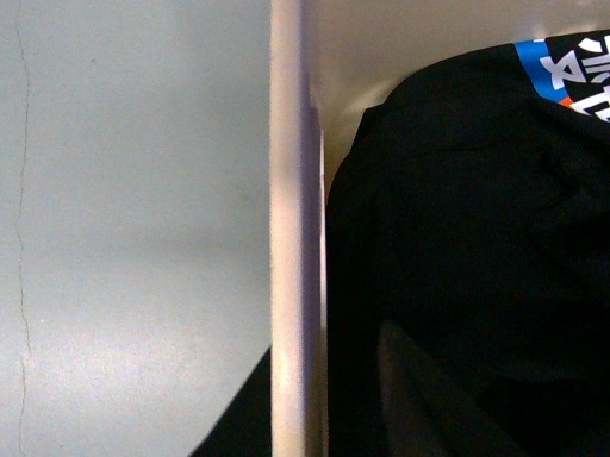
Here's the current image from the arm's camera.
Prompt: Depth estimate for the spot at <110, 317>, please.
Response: 27.7 centimeters

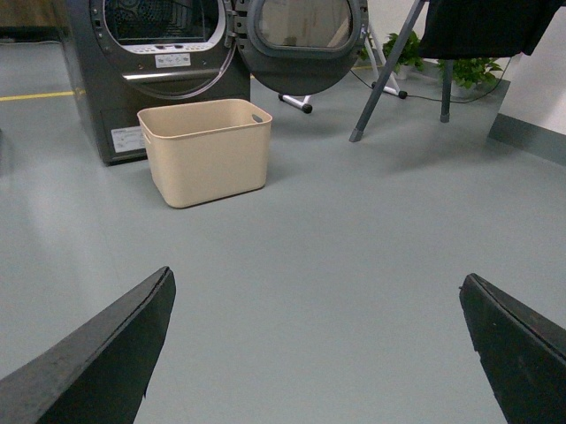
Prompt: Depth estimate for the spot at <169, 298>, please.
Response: 9.7 centimeters

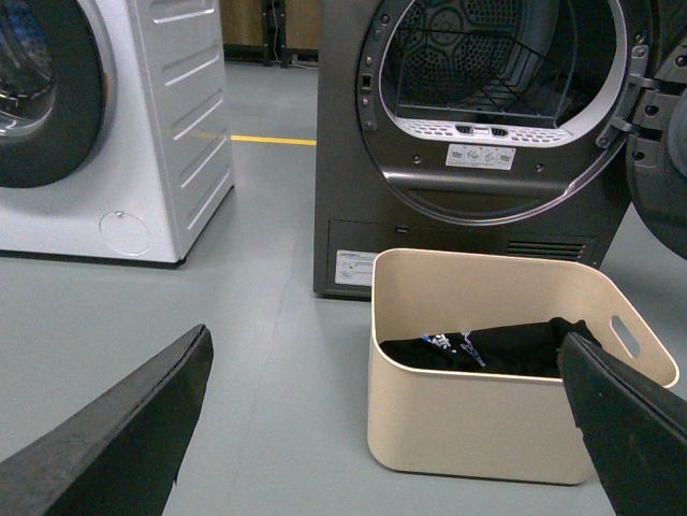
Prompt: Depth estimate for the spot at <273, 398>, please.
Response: 70.7 centimeters

